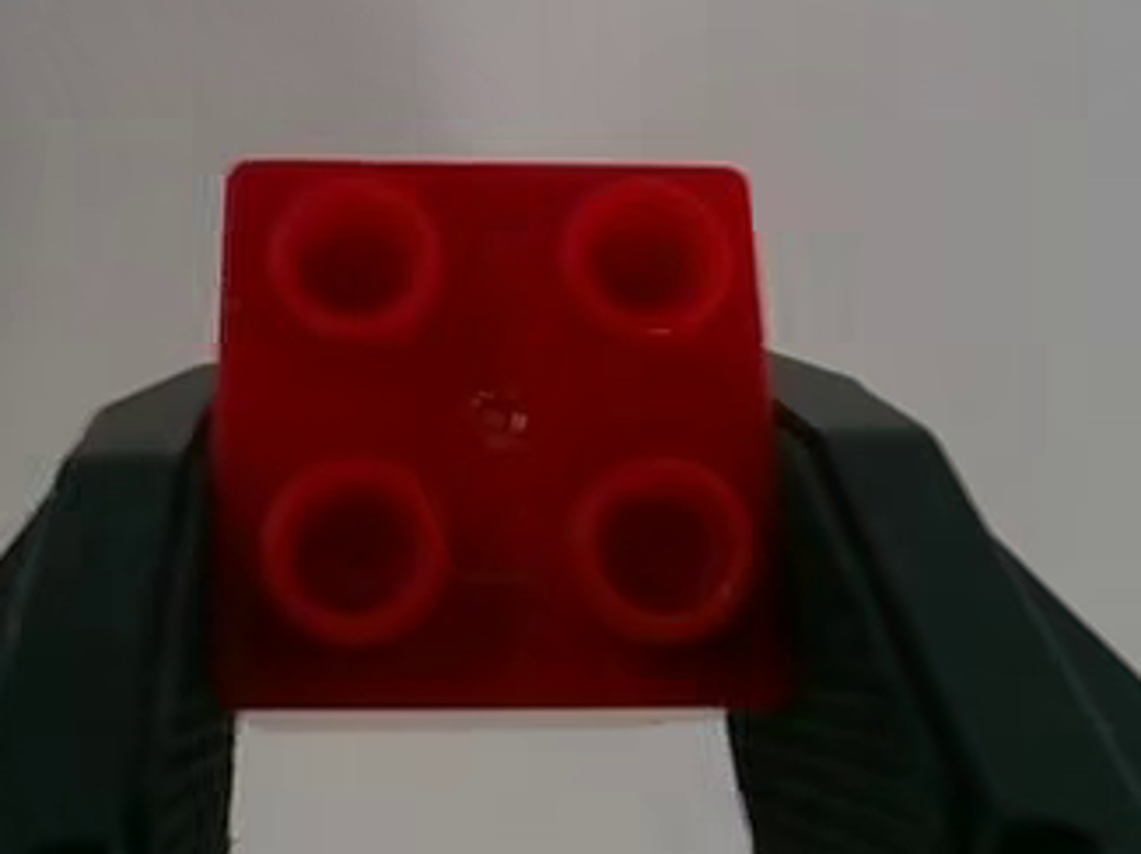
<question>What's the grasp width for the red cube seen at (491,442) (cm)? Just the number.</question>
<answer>3.1</answer>
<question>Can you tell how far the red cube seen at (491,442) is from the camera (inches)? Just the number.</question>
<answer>3.0</answer>
